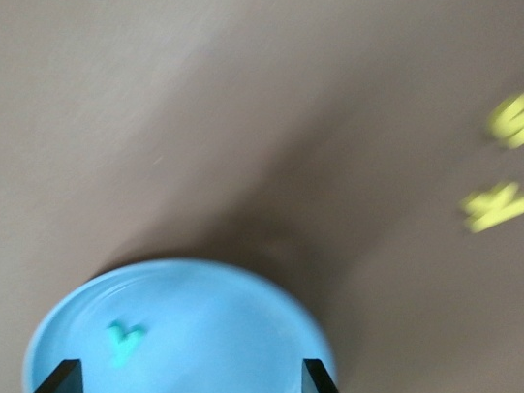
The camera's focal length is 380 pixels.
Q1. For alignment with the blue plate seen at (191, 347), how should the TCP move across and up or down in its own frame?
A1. Move 0.7 cm to the left and 2.8 cm down.

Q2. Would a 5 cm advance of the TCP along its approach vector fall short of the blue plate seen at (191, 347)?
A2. yep

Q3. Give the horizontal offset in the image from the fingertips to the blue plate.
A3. Roughly 0.7 cm to the left.

